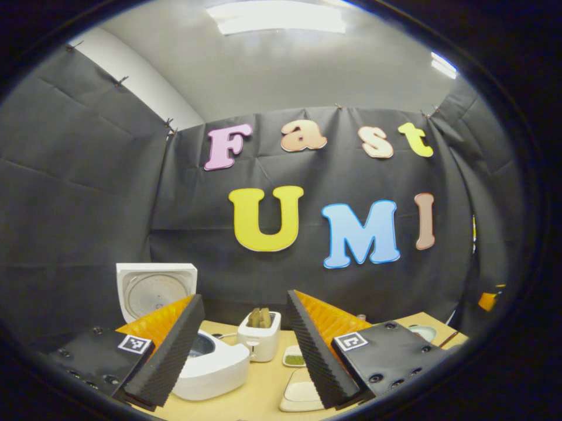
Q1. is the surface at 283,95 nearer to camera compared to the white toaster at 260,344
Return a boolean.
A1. false

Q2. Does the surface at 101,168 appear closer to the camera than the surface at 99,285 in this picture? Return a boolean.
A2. false

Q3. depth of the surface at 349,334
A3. 73 millimetres

